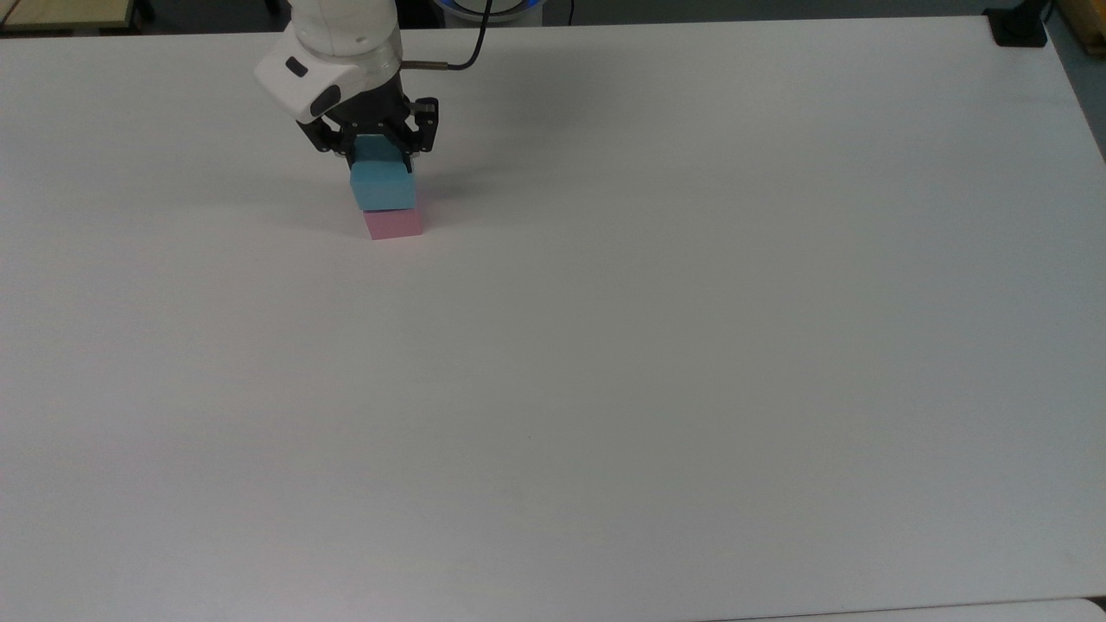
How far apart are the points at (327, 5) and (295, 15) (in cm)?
5.6
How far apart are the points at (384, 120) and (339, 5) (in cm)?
18.3
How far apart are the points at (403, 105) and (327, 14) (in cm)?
16.6
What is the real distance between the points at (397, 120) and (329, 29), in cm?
16.3
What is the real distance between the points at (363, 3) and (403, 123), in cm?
21.7
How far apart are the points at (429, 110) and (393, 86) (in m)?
0.062
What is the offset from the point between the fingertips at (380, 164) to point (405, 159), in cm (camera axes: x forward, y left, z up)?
-2.4, -3.3, 0.1
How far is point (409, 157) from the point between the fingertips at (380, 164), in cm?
4.2
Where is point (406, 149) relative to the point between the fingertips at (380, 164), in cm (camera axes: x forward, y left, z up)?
-4.4, -3.7, 0.8
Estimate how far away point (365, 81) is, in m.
0.673
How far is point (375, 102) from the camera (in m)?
0.713
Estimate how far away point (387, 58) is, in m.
0.666
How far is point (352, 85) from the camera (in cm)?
66.5
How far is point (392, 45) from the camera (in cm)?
66.2
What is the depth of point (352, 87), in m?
0.666
